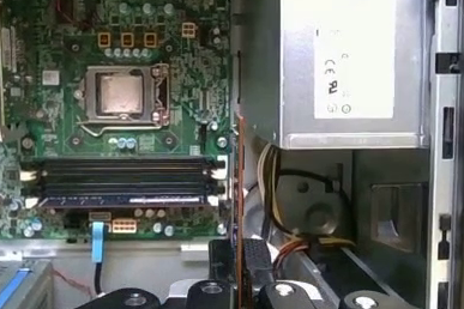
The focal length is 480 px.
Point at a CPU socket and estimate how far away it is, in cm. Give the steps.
Position in the image: (121, 95)
Edges: (83, 95), (168, 95)
Apparent size = 168 - 83 = 85 px
Actual size ≈ 6.8 cm
Depth = focal length × actual size / apparent size = 480 × 6.8 / 85 = 38.4 cm
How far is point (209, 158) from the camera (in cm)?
38.2
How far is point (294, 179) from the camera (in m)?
0.41
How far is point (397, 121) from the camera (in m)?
0.25
